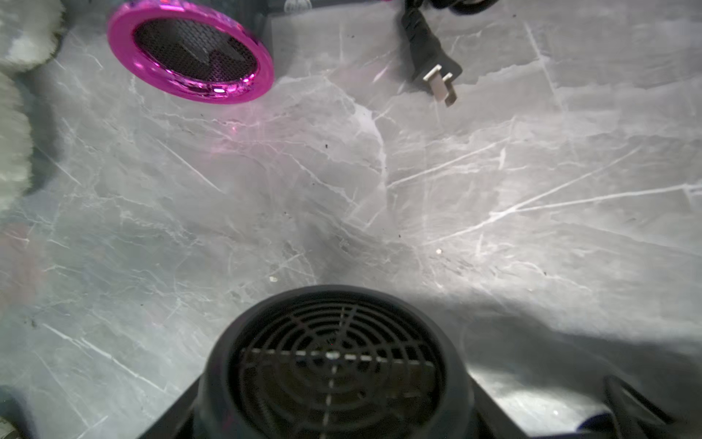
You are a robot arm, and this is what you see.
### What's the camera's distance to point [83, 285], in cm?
About 19.4 cm.

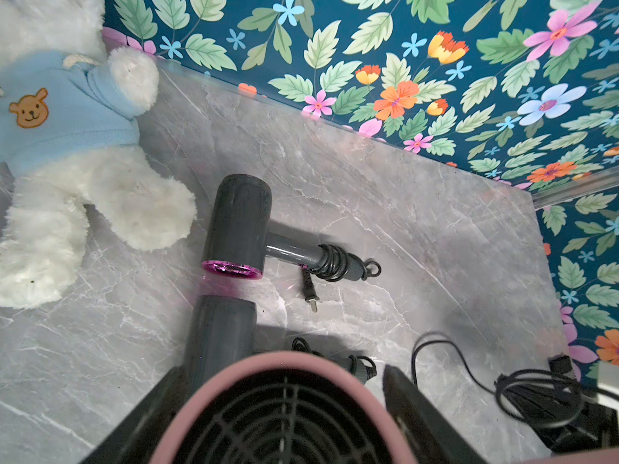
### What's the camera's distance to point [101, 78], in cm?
About 22.9 cm.

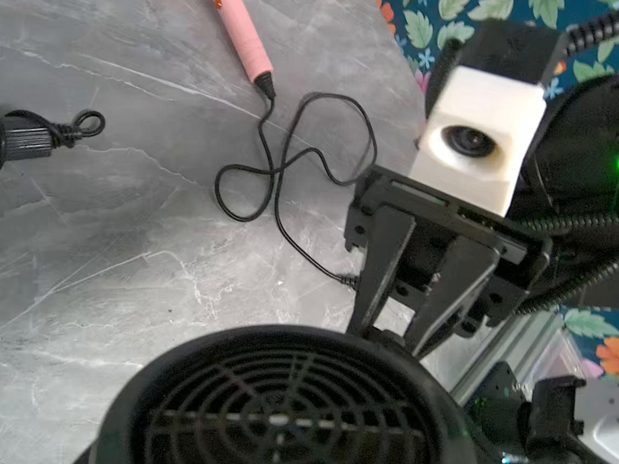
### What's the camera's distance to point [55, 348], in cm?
About 28.1 cm.

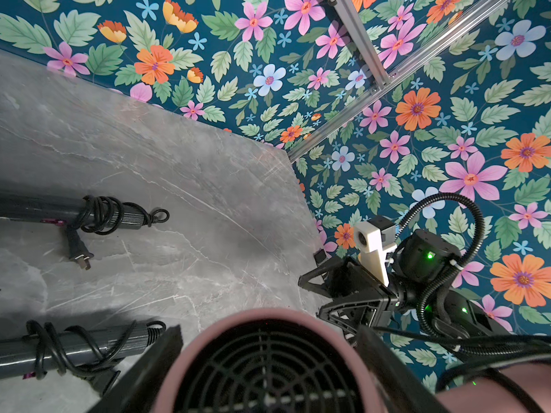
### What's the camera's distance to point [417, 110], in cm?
About 72.0 cm.

